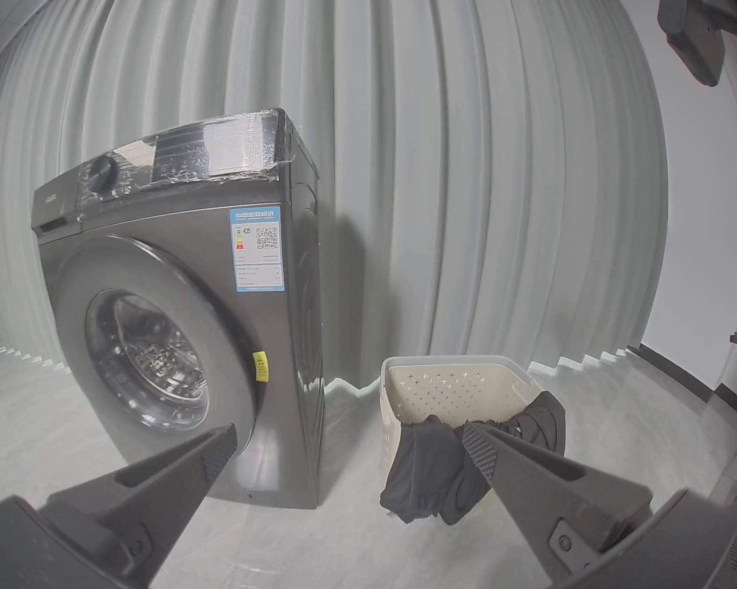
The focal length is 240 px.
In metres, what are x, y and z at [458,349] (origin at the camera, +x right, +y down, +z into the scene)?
(0.375, 0.223, 0.974)

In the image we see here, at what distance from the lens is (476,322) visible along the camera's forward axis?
103.8 cm

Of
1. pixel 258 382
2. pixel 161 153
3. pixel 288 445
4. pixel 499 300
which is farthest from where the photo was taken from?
pixel 499 300

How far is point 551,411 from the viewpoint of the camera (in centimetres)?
39.8

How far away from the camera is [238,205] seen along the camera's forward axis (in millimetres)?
268

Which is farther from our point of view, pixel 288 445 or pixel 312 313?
pixel 312 313

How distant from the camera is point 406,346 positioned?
38.73 inches

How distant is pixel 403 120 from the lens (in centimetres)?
76.9

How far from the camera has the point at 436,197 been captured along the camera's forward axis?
2.577 feet

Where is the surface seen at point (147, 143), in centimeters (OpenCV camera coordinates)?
(-30.0, -21.8, 22.6)

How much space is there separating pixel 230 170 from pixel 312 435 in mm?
505

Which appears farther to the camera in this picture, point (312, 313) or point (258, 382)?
point (312, 313)

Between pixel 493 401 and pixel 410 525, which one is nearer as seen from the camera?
pixel 410 525

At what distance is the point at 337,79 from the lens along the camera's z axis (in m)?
0.696

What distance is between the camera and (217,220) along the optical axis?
0.269 meters

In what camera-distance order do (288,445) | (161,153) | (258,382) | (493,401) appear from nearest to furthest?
(161,153), (258,382), (288,445), (493,401)

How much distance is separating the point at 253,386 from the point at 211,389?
75mm

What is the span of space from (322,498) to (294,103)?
1191 mm

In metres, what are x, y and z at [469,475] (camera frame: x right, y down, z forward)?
(0.196, 0.335, 0.375)

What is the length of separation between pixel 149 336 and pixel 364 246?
0.655m

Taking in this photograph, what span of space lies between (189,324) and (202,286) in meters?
0.055

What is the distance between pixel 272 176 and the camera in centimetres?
25.9

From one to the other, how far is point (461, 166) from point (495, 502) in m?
1.081
